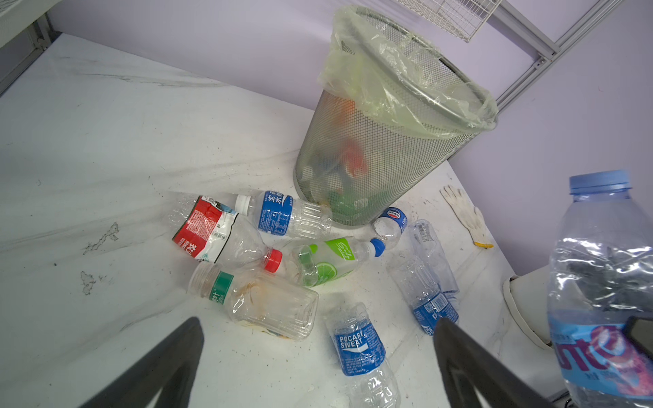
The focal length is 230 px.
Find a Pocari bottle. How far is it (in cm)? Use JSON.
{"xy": [372, 388], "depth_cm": 28.6}
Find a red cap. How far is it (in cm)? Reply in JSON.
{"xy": [273, 264], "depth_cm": 34.0}
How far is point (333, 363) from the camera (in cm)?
32.9
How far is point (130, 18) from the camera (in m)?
0.469
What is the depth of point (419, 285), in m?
0.423
